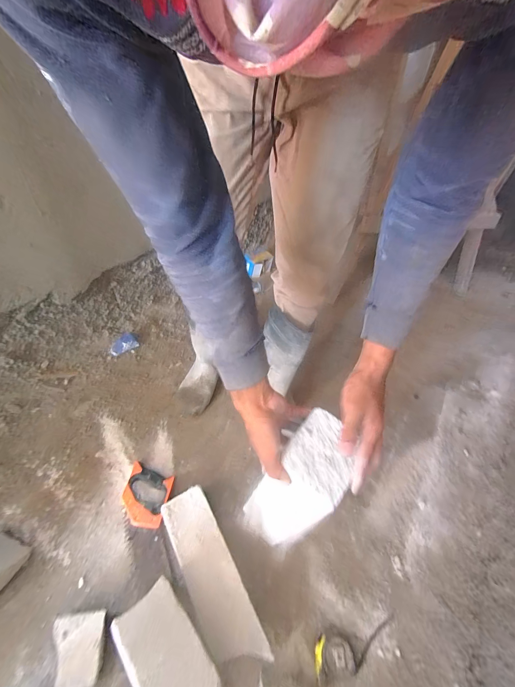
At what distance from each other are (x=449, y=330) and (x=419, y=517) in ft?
2.510

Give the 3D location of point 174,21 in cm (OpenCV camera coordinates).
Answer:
(-5.2, -20.3, 18.3)

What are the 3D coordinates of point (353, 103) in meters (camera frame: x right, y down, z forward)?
(0.145, -0.364, 0.441)

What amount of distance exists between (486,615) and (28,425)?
122.0 cm

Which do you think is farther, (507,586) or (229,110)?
(507,586)

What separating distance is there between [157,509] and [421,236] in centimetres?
77.7

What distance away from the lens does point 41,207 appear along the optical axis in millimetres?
668

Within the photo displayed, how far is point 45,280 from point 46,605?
72.7 cm

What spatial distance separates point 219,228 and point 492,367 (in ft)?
4.294

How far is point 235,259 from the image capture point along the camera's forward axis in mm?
356

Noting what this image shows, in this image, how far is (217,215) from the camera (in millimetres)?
330

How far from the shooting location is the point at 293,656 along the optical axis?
578 millimetres

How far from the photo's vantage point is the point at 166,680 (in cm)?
45.2

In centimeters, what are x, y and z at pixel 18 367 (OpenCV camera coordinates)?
(-70.0, 7.1, 85.2)

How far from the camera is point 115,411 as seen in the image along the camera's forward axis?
888 mm

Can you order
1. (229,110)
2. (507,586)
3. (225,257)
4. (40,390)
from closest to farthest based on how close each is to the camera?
(225,257) < (229,110) < (507,586) < (40,390)

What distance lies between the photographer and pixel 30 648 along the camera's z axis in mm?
558

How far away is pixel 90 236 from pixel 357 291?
94.6cm

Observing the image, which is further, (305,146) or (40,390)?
(40,390)

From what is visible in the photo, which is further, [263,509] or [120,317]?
[120,317]

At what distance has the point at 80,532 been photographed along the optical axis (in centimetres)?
68.3

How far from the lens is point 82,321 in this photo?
0.943 metres

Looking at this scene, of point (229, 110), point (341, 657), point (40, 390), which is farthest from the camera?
point (40, 390)
